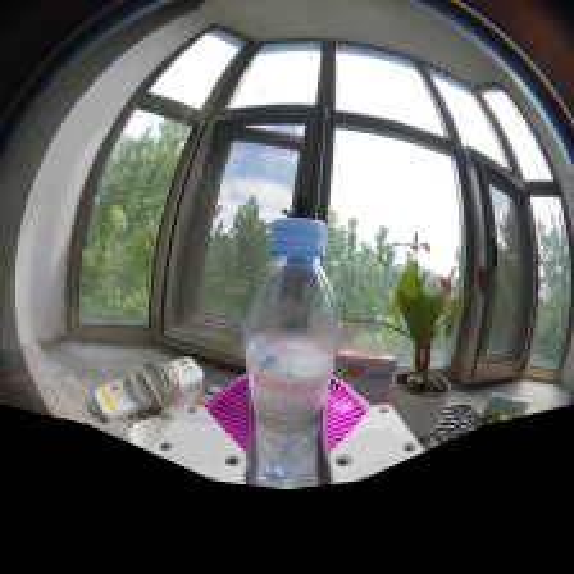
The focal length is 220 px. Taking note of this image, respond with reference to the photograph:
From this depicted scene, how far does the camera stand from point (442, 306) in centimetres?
48.1

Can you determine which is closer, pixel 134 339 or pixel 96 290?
pixel 96 290

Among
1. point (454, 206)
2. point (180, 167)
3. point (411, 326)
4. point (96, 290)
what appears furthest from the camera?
point (180, 167)

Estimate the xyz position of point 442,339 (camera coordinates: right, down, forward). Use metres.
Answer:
(0.648, 0.223, 0.753)

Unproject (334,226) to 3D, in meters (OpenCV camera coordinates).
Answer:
(0.181, -0.229, 0.829)

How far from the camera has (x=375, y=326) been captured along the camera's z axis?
0.80m

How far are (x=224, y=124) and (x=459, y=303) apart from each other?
1.18 meters

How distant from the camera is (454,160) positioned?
2.370 ft

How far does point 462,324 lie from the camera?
0.71 m

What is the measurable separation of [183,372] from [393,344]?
735mm

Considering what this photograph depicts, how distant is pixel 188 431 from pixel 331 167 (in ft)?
3.12

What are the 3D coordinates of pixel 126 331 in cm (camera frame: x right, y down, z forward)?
(-68.4, 19.4, 75.8)

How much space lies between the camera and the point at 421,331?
0.41 m

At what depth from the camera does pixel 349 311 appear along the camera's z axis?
813 millimetres

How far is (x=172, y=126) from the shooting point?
2.600 feet

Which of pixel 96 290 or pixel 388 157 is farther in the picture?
pixel 388 157

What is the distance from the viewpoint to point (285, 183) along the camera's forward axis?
833 mm

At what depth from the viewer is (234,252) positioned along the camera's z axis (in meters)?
0.85

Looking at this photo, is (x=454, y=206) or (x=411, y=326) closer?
(x=411, y=326)

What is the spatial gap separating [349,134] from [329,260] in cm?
61.9

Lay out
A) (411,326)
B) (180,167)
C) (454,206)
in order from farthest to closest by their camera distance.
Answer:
(180,167) > (454,206) > (411,326)

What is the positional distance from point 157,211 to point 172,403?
810mm

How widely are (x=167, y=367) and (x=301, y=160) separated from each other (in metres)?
0.80
